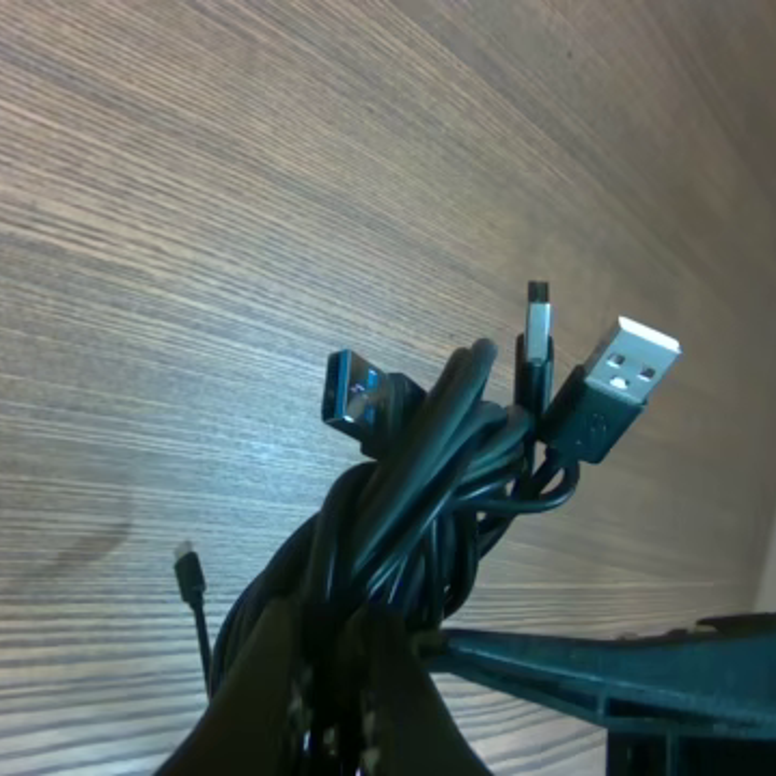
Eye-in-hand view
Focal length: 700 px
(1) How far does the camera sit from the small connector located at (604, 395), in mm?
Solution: 138 millimeters
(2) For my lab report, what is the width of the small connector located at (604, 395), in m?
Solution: 0.016 meters
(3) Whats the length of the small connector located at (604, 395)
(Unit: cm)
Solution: 3.0 centimeters
